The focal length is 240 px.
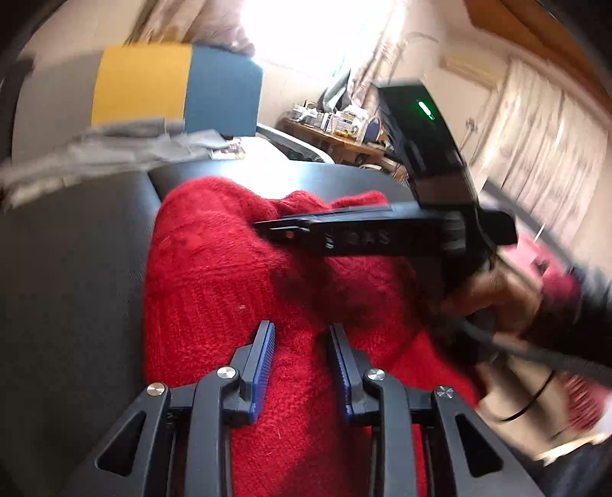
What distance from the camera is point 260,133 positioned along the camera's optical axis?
1023 mm

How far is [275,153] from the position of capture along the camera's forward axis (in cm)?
94.0

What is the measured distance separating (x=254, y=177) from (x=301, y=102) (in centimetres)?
132.1

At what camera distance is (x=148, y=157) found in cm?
52.8

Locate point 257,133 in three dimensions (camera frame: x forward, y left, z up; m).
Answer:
(1.041, 0.217, 0.671)

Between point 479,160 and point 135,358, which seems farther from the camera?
point 479,160

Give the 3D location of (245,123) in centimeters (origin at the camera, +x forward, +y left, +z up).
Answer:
(94.8, 25.8, 67.9)

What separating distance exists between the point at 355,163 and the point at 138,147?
124.4cm

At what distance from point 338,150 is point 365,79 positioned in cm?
77.0

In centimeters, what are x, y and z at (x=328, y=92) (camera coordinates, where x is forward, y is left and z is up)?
(140.6, -21.1, 130.6)

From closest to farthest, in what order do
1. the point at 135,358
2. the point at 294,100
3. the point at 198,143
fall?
the point at 135,358 < the point at 198,143 < the point at 294,100

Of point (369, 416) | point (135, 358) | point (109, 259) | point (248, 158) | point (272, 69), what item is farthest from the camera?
point (272, 69)

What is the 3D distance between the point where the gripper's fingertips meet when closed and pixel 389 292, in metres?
0.067

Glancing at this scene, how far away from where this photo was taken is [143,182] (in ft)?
0.942

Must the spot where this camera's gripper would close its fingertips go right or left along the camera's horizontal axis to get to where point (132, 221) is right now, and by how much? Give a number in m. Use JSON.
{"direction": "left", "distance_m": 0.196}

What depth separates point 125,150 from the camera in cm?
48.0

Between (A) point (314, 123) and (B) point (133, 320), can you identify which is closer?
(B) point (133, 320)

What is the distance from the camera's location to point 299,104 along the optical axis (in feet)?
4.432

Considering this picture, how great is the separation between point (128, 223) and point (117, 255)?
0.183 feet

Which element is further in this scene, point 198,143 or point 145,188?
point 198,143

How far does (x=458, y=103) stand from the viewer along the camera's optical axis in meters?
1.887

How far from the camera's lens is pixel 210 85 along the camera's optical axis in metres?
0.718

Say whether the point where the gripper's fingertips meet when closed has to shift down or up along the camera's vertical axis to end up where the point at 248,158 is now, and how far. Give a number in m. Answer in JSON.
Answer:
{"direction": "up", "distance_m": 0.448}

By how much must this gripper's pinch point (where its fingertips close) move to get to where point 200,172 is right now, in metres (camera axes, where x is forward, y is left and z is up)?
(0.244, 0.180, 0.205)

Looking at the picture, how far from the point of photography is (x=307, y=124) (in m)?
1.337

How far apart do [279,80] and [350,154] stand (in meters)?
0.676

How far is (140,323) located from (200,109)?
3.171 feet
